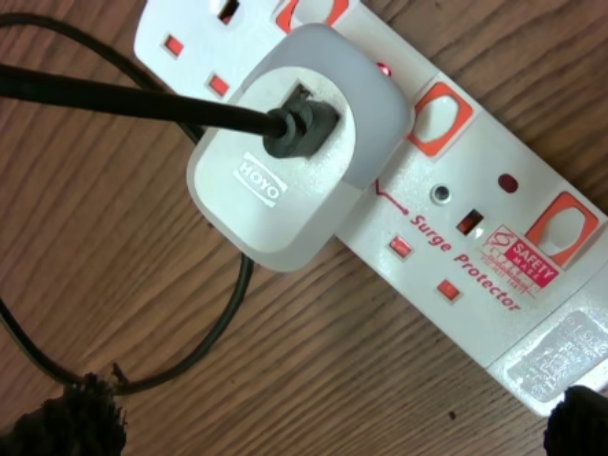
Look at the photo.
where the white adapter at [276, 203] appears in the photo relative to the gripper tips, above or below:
above
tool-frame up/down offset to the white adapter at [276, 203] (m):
up 0.03
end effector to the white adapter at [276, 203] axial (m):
0.05
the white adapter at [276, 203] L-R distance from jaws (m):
left 0.02
